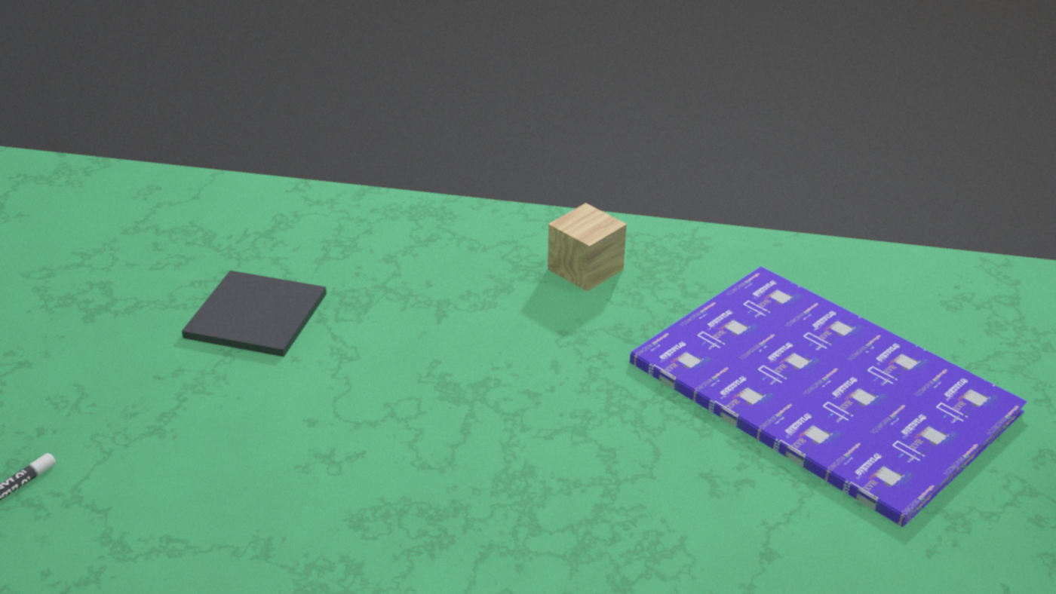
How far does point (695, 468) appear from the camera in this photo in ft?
2.587

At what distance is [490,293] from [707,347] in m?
0.165

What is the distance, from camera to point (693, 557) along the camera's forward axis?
73.0cm

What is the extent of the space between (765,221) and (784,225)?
0.034 metres

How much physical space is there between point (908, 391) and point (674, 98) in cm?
180.3

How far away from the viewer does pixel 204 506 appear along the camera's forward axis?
75.8 centimetres

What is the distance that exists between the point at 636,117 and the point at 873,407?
173.9cm

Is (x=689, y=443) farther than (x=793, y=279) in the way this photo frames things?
No

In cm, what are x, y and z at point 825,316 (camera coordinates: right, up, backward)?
(20.8, -1.3, -90.0)

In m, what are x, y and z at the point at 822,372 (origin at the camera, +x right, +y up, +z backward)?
(0.195, -0.050, -0.849)

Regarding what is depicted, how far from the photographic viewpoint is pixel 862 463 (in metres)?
0.780

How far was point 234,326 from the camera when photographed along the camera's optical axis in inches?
34.96

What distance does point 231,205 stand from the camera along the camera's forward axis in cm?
102.7

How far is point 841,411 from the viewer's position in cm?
81.8

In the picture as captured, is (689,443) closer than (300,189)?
Yes

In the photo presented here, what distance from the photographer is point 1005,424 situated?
821 millimetres

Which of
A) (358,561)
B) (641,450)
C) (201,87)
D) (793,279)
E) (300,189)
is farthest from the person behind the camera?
(201,87)

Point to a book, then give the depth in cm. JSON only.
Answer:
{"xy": [831, 391], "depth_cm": 83.4}
